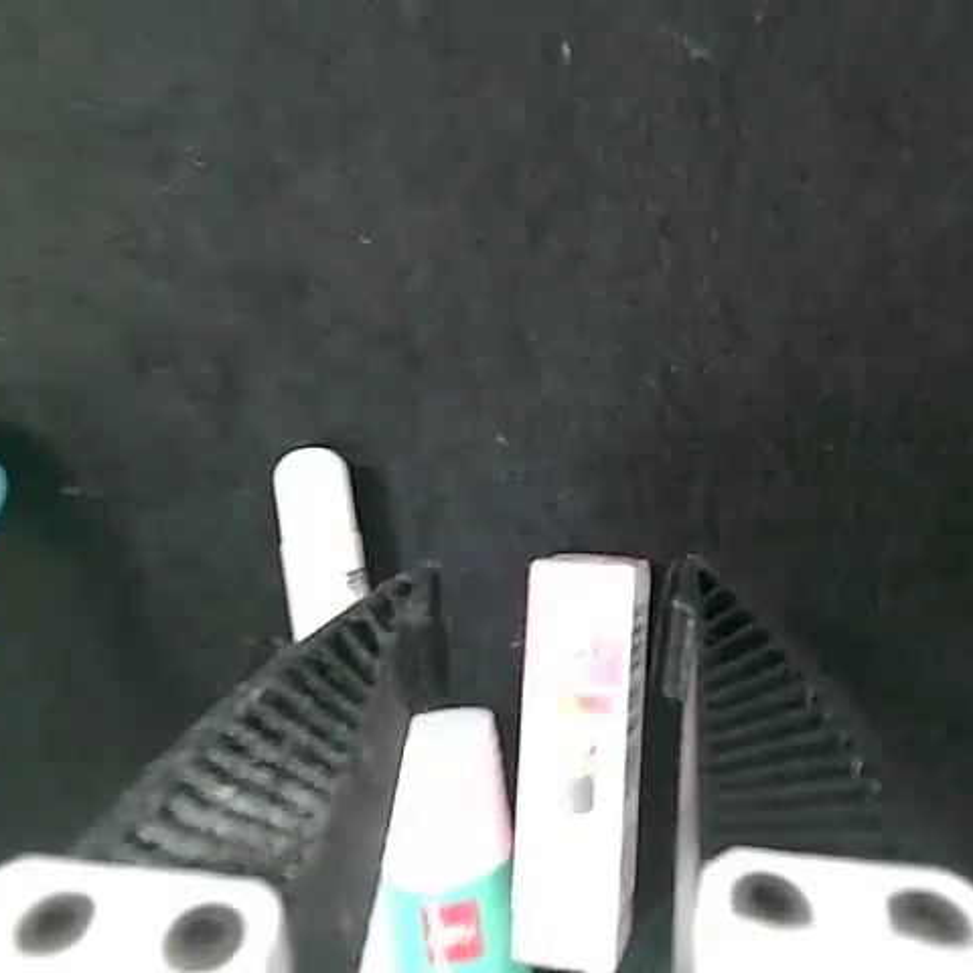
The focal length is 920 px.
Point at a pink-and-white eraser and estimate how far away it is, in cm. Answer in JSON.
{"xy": [580, 749], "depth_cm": 13.9}
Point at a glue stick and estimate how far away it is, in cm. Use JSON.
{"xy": [444, 860], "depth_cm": 14.5}
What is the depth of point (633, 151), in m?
0.153
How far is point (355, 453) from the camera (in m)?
0.169
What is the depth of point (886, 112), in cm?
14.1
